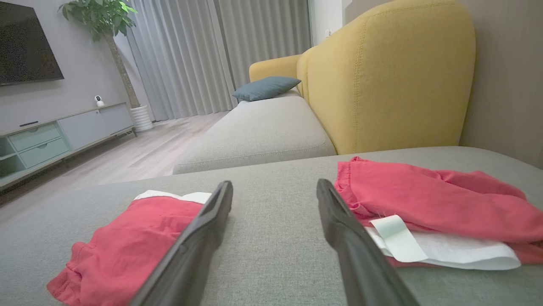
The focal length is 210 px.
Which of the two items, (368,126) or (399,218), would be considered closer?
(399,218)

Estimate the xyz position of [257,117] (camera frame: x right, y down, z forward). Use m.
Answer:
(-0.068, -0.247, 0.997)

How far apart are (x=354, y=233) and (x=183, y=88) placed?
4.240m

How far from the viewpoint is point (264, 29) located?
10.833ft

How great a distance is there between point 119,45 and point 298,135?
12.797ft

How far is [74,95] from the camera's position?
2419mm

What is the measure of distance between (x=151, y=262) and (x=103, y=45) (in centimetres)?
398.4

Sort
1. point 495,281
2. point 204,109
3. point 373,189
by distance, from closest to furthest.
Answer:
point 495,281, point 373,189, point 204,109

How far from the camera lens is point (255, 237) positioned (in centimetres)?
26.1

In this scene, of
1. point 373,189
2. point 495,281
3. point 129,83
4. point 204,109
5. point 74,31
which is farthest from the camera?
point 204,109

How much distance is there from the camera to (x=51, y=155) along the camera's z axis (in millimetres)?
1843

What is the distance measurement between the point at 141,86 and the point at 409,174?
4391 millimetres

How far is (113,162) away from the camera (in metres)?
2.021

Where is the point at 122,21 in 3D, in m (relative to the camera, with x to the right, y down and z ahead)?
(-2.014, -1.991, 2.709)

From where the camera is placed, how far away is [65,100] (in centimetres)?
231.2

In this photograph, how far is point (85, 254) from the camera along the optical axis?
0.224m

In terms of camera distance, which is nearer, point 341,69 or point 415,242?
point 415,242

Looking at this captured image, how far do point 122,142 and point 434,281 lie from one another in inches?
135.06

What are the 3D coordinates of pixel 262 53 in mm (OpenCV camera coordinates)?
(-151, -1927, 3453)

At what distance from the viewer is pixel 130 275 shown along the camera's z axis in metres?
0.194

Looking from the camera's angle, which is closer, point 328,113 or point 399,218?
point 399,218

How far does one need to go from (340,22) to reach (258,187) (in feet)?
6.170

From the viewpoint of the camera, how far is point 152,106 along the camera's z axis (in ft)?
12.664
